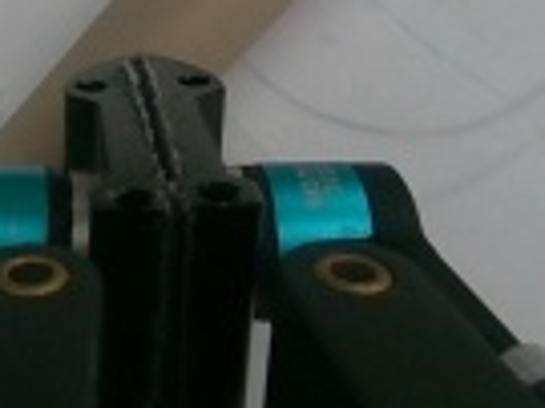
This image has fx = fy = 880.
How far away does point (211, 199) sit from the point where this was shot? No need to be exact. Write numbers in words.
Seventy-five millimetres
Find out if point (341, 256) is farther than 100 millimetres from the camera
No
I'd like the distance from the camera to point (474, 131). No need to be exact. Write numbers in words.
One hundred thirty millimetres
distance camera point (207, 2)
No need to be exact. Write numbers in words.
One hundred nine millimetres
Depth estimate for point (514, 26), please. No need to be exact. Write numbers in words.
One hundred forty millimetres
